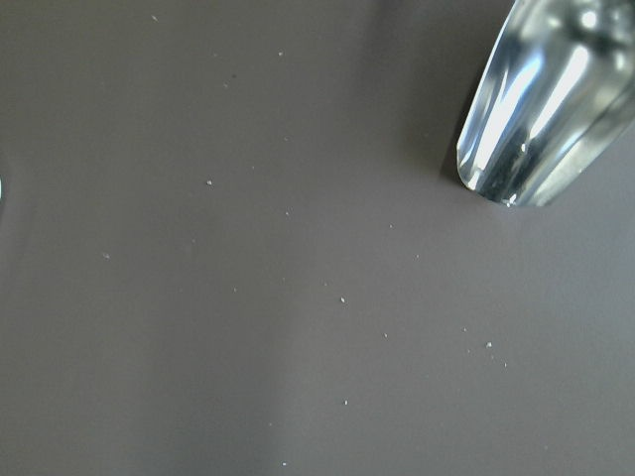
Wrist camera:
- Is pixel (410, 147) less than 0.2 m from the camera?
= no
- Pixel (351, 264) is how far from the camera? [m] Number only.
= 0.305
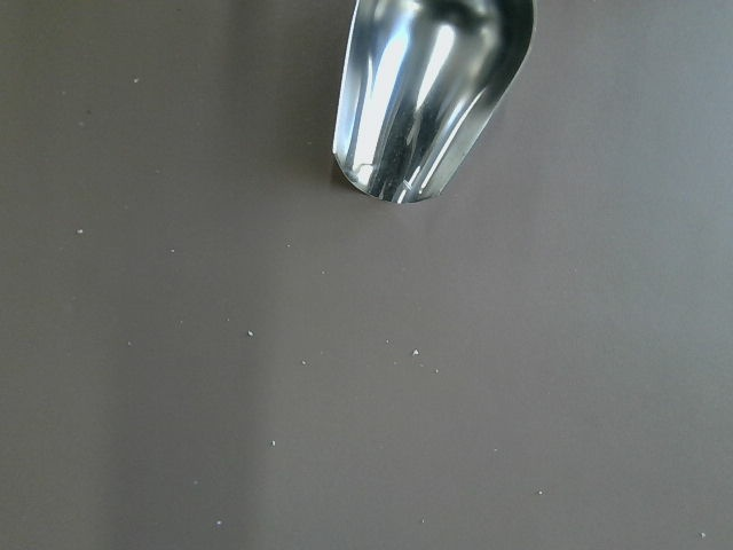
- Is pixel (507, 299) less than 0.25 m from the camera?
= no
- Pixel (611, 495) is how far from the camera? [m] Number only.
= 0.345
